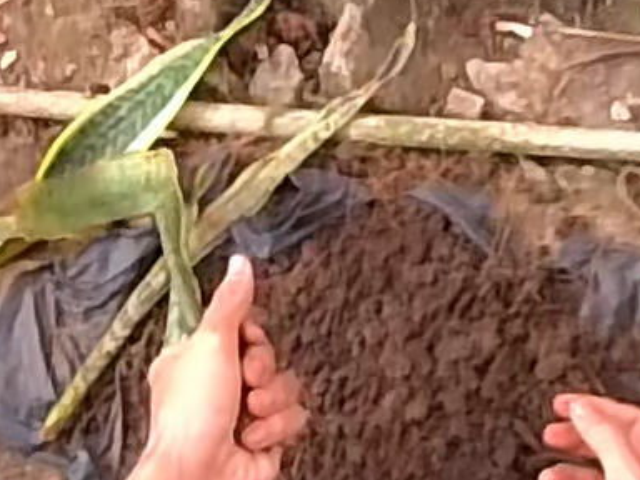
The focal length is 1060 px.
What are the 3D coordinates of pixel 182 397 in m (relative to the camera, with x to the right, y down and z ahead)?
(-0.065, 0.074, 0.494)

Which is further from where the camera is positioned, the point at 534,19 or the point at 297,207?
the point at 534,19

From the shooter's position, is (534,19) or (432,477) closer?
(432,477)

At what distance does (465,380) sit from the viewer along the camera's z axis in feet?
2.20

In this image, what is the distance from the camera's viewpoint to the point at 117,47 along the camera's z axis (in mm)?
775

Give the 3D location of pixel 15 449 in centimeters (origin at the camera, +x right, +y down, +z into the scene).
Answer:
(-19.7, 13.5, 67.6)

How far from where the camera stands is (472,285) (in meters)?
0.70

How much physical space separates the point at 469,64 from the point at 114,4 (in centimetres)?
26.9

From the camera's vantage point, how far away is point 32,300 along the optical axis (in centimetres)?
72.0

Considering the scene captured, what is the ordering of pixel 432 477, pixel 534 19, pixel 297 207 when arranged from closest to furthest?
1. pixel 432 477
2. pixel 297 207
3. pixel 534 19

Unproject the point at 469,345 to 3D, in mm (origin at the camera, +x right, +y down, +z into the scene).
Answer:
(95, 68, 692)

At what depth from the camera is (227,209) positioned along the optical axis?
2.446 ft

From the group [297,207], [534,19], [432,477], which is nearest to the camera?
[432,477]

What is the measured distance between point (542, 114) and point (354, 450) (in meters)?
0.29

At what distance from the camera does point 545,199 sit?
2.508 feet

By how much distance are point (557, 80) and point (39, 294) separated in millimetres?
415

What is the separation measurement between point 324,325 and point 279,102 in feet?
0.56

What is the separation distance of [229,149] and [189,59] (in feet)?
0.24

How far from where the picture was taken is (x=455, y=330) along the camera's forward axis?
697mm

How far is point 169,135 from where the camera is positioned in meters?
0.77

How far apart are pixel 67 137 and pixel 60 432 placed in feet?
0.68

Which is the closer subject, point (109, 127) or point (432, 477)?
point (432, 477)

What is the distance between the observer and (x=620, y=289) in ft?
2.36
